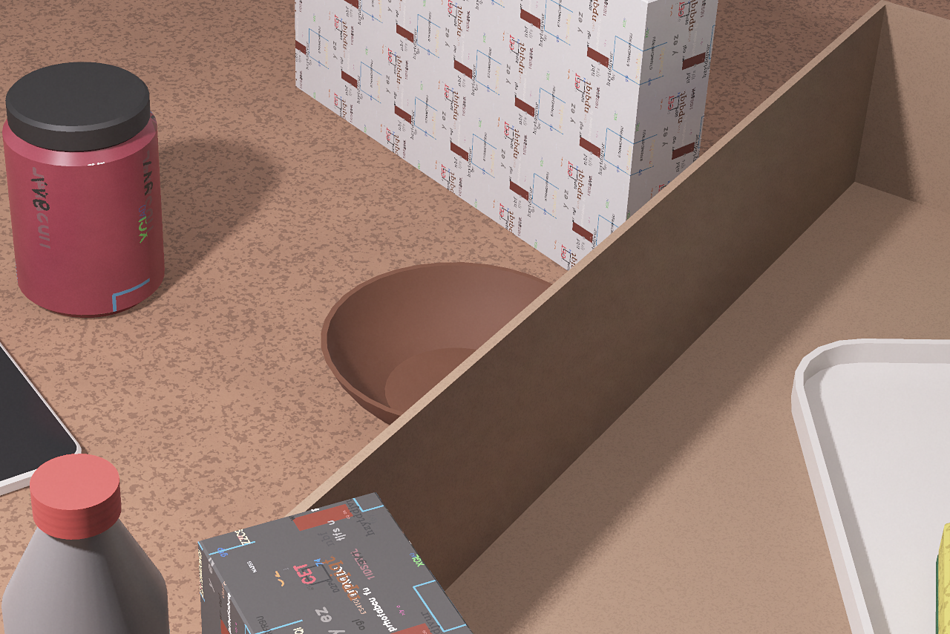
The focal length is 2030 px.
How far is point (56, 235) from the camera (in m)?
1.04
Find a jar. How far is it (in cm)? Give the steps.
Position in the image: (84, 188)
Opposite edges: (75, 61), (91, 317)
Size in pixels = √((91 − 75)² + (317 − 61)²) = 256 px
True size ≈ 13.3 cm
Distance from the camera = focal length × true size ÷ size in pixels = 2030 × 13.3 ÷ 256 = 105.5 cm
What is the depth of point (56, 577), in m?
0.69
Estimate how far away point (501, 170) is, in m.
1.15
